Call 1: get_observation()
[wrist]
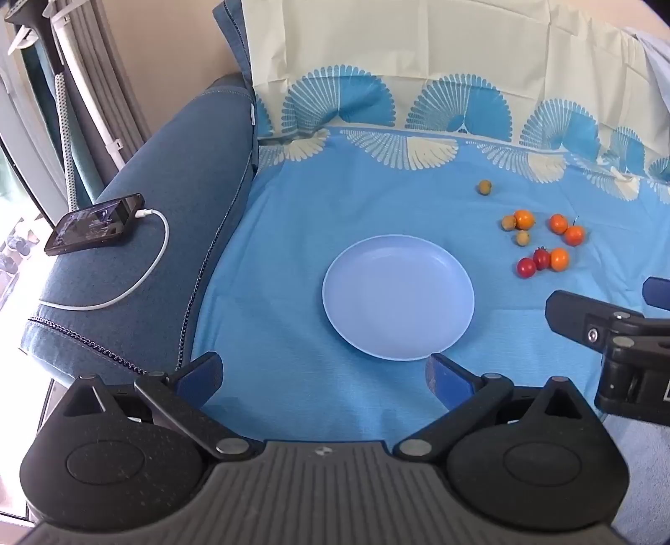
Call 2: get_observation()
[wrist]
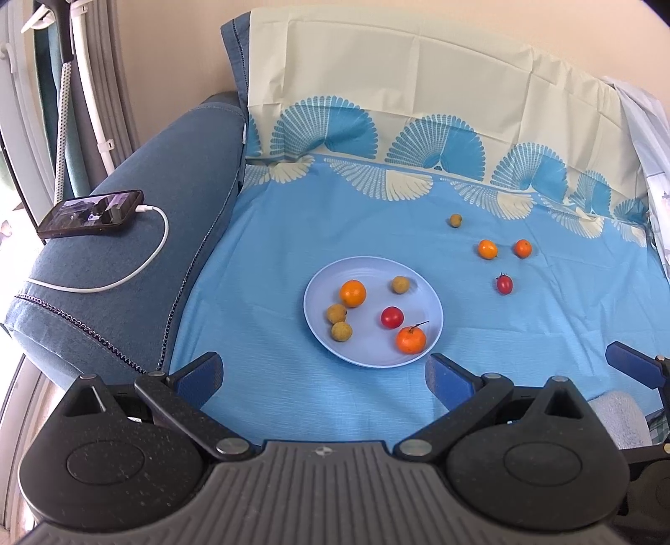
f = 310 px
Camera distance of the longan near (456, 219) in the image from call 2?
60 cm.
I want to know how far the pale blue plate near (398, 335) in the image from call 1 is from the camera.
37 cm.
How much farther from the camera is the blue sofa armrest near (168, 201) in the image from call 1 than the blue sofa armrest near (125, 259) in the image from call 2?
8 cm.
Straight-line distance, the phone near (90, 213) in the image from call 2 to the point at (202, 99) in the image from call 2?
71 cm.
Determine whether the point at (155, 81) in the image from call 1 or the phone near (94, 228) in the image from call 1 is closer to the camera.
The phone near (94, 228) in the image from call 1.
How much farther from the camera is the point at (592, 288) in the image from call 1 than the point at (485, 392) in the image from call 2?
29 cm.
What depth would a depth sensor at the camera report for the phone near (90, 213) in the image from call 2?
30 cm.
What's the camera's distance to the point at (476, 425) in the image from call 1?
7 cm.
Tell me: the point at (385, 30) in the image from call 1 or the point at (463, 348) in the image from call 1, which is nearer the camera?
The point at (463, 348) in the image from call 1.
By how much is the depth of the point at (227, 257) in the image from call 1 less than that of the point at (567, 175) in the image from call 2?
22 cm.
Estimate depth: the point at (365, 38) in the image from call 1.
51 cm.
